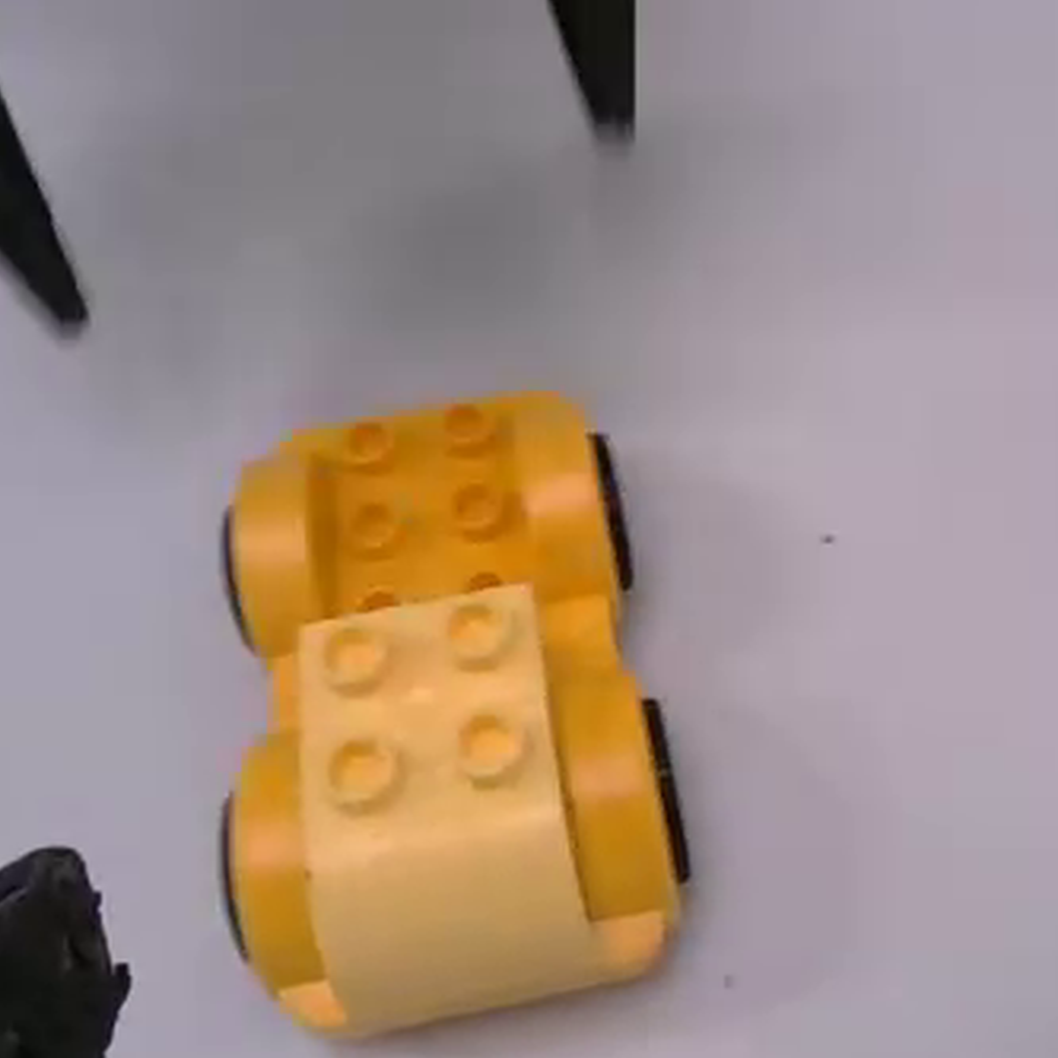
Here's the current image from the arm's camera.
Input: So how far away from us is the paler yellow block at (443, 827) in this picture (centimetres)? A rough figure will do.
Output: 15 cm
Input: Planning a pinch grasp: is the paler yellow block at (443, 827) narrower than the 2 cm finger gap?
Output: No
